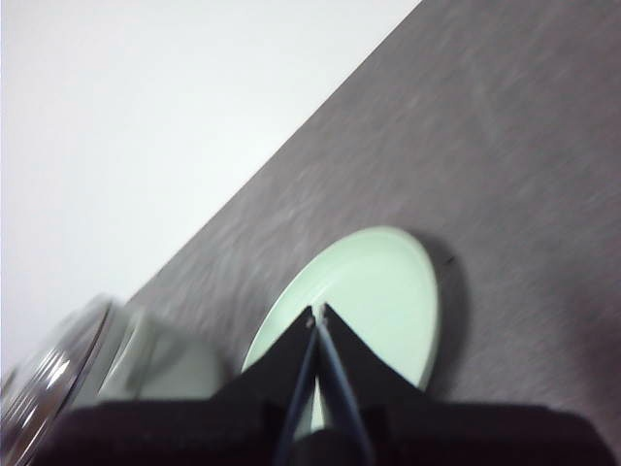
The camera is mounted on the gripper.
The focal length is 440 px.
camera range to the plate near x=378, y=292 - 33 centimeters.
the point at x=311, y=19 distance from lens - 69 centimeters.
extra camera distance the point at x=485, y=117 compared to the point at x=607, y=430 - 19 centimeters.
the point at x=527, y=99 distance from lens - 33 centimeters.
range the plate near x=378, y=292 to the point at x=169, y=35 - 60 centimeters.
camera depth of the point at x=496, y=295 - 25 centimeters.
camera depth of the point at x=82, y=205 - 90 centimeters.
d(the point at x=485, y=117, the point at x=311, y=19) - 43 centimeters.
